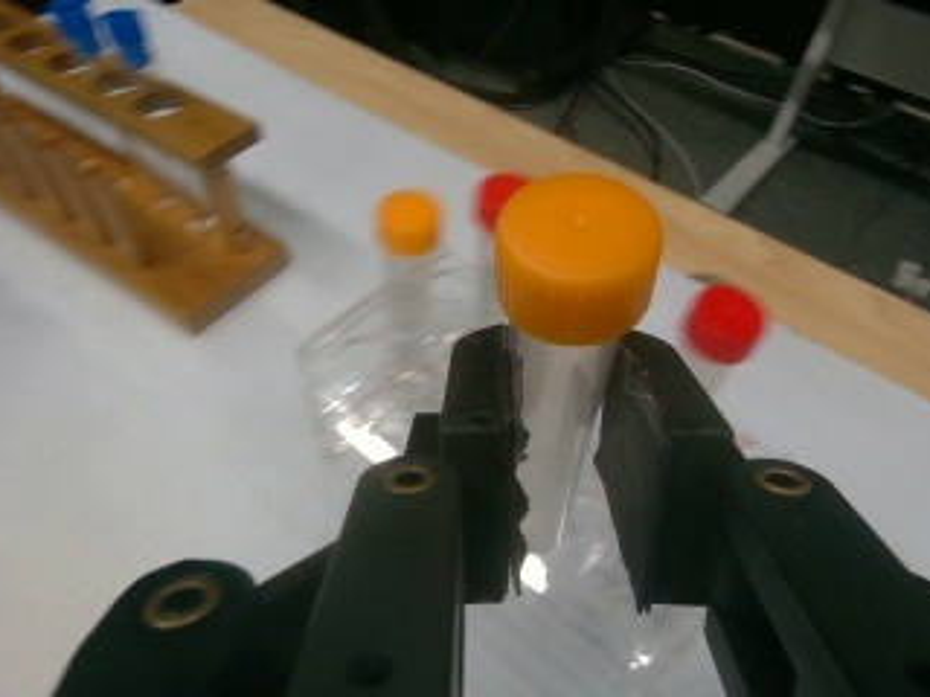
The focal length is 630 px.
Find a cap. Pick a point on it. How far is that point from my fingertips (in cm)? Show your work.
Where the fingertips would meet: pixel (545, 384), depth ~ 11.2 cm
Cap: pixel (725, 312), depth ~ 17.0 cm
Forward = object depth - fingertip depth = 17.0 - 11.2 = 5.8 cm
Right of the fingertips ~ 5.3 cm
Down from the fingertips ~ -1.6 cm
Total distance = sqrt(forward**2 + right**2 + down**2) = sqrt(5.8**2 + 5.3**2 + (-1.6)**2) = 8.0 cm
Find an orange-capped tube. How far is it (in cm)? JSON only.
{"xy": [579, 236], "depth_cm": 6.2}
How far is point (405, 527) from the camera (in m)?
0.063
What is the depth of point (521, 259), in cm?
6.2
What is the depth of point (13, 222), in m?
0.350
